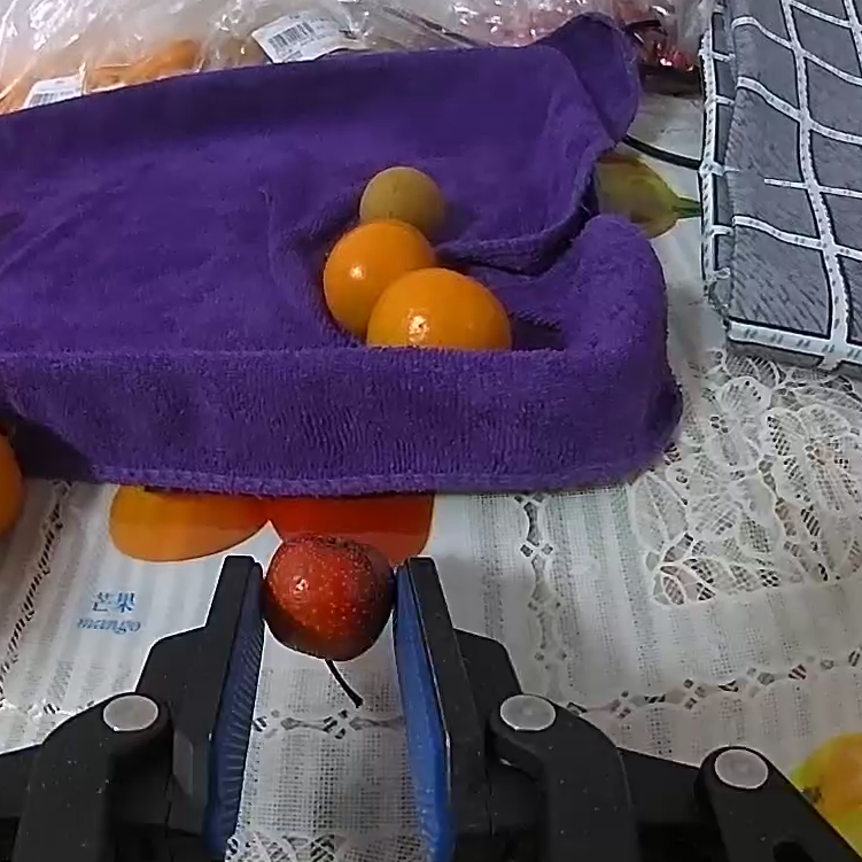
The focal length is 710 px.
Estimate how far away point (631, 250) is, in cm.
16.0
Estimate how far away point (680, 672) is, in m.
0.120
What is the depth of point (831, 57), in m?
0.224
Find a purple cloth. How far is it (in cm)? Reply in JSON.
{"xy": [139, 319], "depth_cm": 23.0}
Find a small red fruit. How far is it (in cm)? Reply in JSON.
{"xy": [324, 583], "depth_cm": 11.0}
